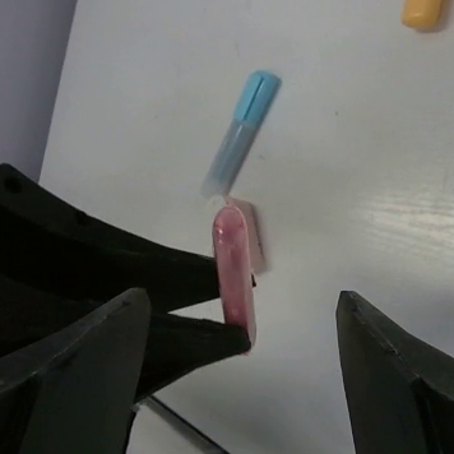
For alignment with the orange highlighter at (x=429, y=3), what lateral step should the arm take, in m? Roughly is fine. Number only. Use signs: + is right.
0.11
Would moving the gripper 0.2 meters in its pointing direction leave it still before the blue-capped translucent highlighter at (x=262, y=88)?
Yes.
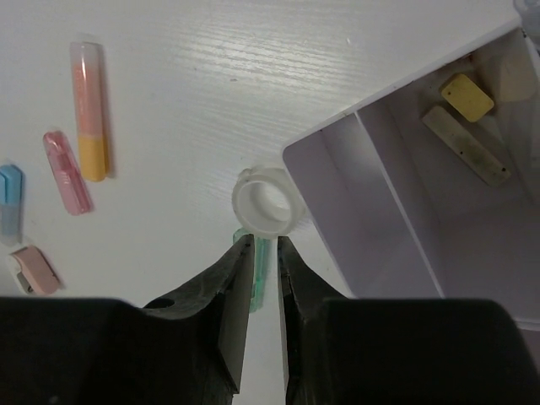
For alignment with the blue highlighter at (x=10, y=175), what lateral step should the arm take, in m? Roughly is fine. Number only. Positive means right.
-0.29
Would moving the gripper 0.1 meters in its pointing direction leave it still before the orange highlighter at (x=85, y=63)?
Yes.
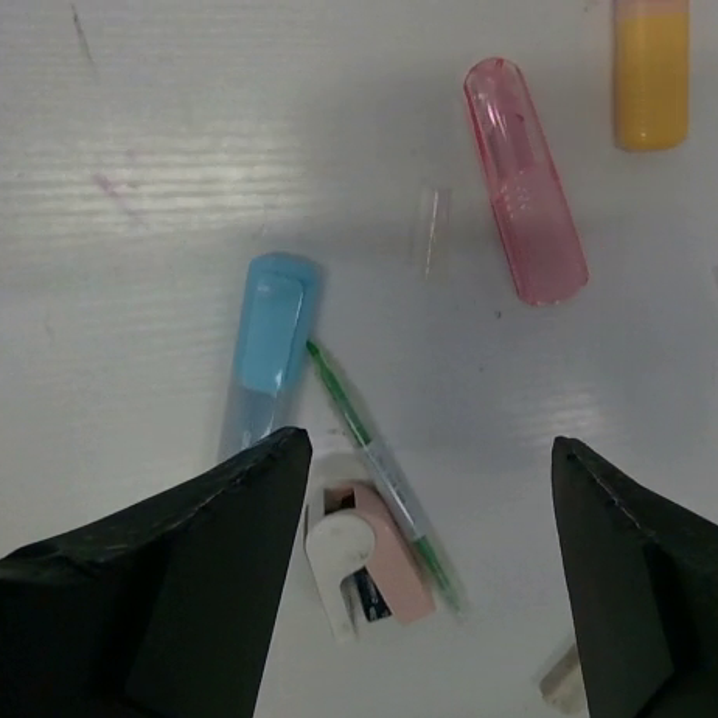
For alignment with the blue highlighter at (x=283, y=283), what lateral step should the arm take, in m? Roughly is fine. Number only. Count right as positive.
-0.05
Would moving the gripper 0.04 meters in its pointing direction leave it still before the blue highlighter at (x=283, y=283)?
Yes.
